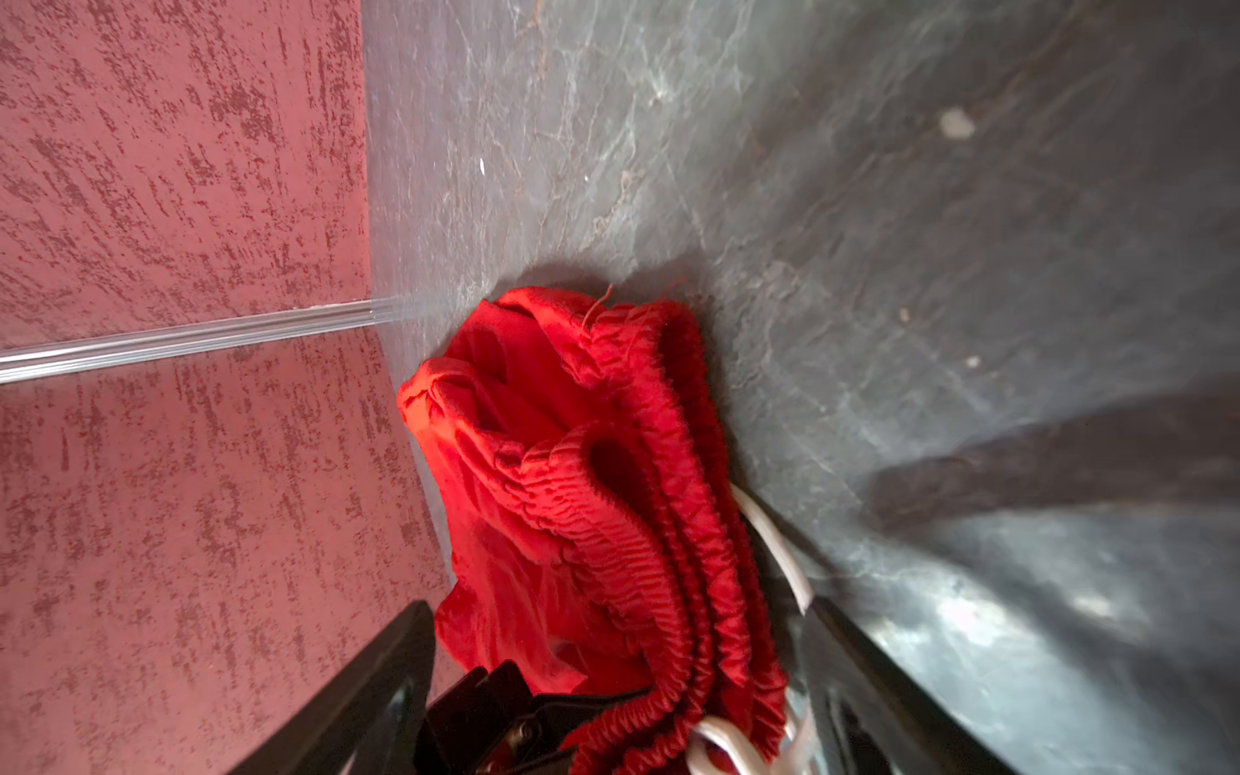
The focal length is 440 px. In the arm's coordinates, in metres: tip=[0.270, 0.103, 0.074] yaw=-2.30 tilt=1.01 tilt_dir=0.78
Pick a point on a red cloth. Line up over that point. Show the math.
Red cloth: at (613, 396)
Where the gripper would land: (786, 515)
Offset right in the picture ≈ -0.053 m
Offset up in the picture ≈ 0.019 m
Picture right, in the arm's axes = (cos(yaw), sin(yaw)) = (cos(-2.30), sin(-2.30)) = (-0.666, -0.746)
Picture up, in the arm's axes = (-sin(yaw), cos(yaw)) = (0.746, -0.666)
Move = offset right × picture right + offset up × picture up = -0.053 × (-0.666, -0.746) + 0.019 × (0.746, -0.666) = (0.049, 0.027) m
Goal = tip + move = (0.270, 0.103) + (0.049, 0.027) = (0.319, 0.130) m
Length of the move = √(0.049² + 0.027²) = 0.056 m
Already lined up (within 0.02 m)? 0.056 ≥ 0.02, so no
